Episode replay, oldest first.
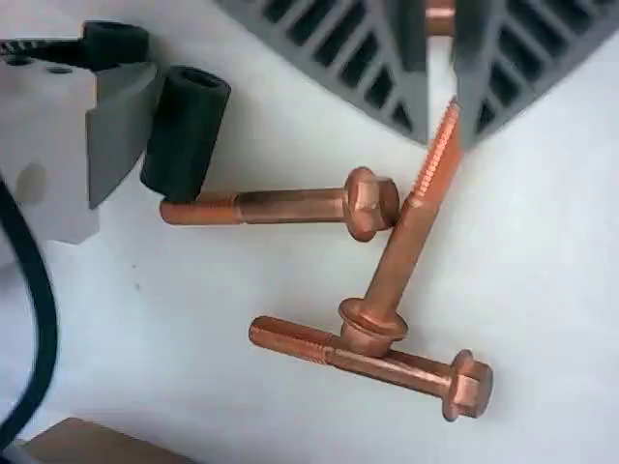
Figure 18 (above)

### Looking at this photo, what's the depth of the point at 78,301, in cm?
20.2 centimeters

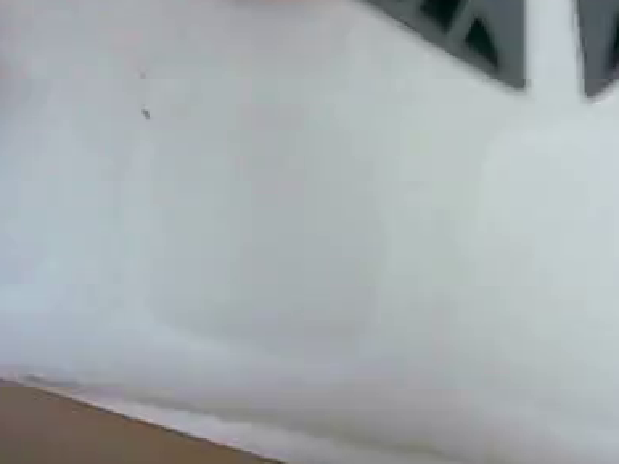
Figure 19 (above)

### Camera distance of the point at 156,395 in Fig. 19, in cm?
22.0 centimeters

